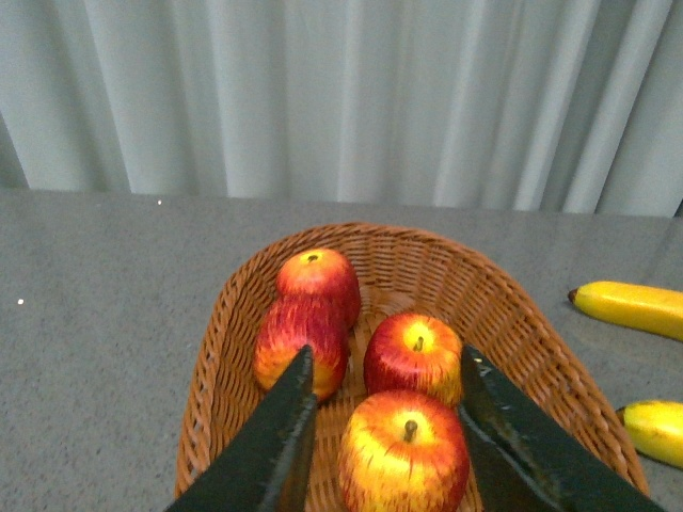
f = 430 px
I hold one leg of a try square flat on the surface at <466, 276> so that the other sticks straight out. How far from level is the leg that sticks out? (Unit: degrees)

27

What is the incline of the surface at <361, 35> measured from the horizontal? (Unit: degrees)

88

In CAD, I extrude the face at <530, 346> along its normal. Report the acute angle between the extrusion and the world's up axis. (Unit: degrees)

63

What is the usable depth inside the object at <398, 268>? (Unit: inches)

2.3

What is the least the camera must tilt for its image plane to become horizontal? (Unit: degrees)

59

